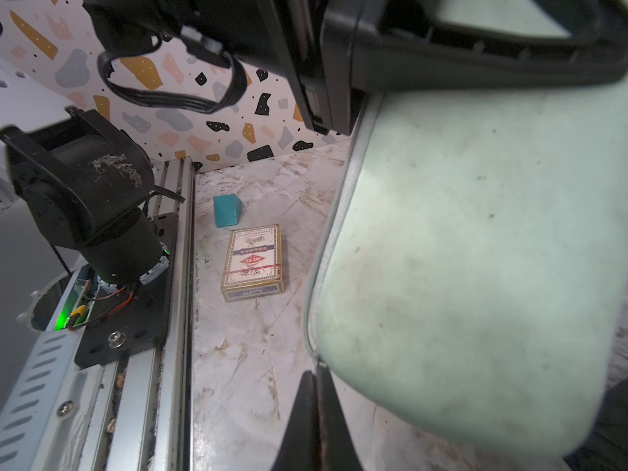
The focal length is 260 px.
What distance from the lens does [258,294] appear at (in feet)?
0.87

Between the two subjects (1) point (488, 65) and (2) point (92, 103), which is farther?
(2) point (92, 103)

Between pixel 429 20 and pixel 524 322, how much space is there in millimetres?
84

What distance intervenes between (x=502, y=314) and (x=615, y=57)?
0.08 metres

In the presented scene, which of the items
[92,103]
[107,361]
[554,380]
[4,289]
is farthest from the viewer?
[92,103]

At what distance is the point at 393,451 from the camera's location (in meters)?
0.17

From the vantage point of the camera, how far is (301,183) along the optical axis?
430 millimetres

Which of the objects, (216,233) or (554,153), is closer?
(554,153)

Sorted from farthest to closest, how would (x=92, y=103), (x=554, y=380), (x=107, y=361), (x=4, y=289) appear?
(x=92, y=103), (x=4, y=289), (x=107, y=361), (x=554, y=380)

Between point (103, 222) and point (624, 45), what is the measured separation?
0.30m

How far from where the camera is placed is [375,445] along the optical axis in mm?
170

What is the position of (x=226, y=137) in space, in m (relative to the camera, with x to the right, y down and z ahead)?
(-0.184, -0.192, 0.558)

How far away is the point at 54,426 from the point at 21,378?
0.07 metres

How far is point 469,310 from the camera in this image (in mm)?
75

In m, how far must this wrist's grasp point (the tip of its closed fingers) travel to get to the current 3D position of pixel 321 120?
0.11

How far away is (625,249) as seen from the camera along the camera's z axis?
74mm

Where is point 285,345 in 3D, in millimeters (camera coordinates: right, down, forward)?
(-24, 88, 227)

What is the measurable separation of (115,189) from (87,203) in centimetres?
2.3

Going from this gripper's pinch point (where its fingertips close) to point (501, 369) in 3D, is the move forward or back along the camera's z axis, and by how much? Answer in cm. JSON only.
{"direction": "back", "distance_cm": 2.3}

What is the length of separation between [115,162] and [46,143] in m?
0.04

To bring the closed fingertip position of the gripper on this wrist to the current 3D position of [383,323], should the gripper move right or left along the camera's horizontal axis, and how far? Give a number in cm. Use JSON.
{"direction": "right", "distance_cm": 2.0}

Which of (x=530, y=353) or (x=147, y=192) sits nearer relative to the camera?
(x=530, y=353)

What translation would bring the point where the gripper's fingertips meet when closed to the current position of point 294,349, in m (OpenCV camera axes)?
(-0.017, 0.040, 0.128)

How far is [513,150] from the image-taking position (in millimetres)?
80

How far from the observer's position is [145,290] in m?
0.27

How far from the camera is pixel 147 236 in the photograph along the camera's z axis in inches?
10.82

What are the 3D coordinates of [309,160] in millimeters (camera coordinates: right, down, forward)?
(-8, -131, 492)
